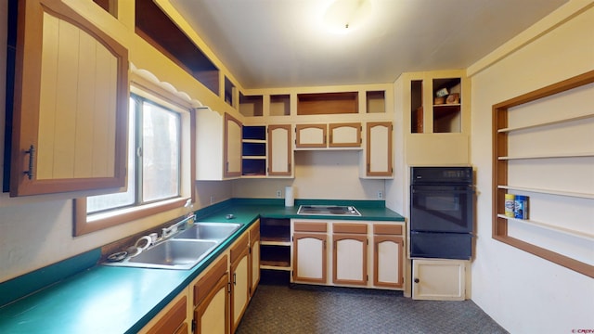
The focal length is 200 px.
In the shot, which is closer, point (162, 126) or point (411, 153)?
point (162, 126)

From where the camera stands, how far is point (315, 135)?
2.54m

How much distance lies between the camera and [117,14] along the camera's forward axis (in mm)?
895

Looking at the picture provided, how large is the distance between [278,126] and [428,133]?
169cm

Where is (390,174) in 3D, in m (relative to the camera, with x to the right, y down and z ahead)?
(1.11, 0.09, 2.42)

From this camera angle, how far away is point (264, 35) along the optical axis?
5.17ft

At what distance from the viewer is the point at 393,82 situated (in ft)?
8.02

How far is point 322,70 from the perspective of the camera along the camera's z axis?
2152 millimetres

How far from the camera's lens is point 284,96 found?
110 inches

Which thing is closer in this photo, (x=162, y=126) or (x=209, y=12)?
(x=209, y=12)

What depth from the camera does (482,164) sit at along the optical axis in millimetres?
1959

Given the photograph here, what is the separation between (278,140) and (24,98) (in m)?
2.10

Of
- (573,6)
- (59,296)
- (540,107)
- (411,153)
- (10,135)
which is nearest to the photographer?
(10,135)

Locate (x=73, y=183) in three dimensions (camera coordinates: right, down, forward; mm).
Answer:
(-777, 57, 710)

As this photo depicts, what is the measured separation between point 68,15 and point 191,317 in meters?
1.35

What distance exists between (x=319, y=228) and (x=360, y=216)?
0.46m

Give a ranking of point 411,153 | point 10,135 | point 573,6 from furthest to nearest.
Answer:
point 411,153 > point 573,6 > point 10,135

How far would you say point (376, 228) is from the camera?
7.13 feet

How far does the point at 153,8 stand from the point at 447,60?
8.04 ft

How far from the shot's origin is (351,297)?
2.15 m

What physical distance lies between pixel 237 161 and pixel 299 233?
3.51 feet

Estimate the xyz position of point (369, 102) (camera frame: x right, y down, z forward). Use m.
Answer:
(0.97, -0.86, 2.71)

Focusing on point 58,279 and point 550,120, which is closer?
point 58,279
